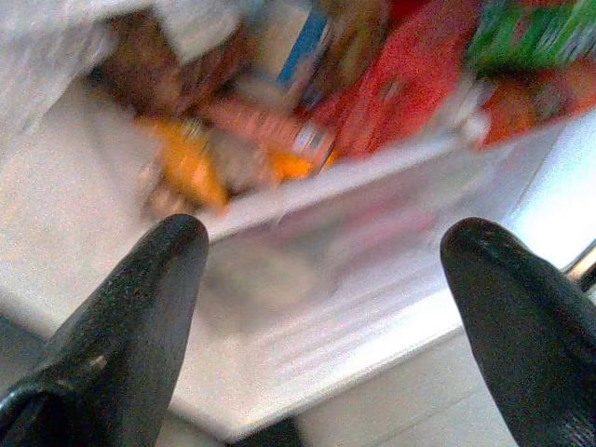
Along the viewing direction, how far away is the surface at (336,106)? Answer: 365 mm
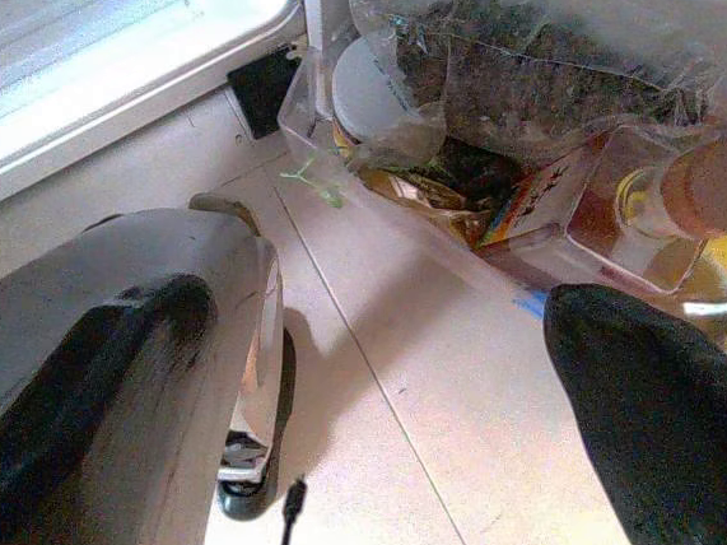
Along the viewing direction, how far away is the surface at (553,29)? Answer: 273 mm
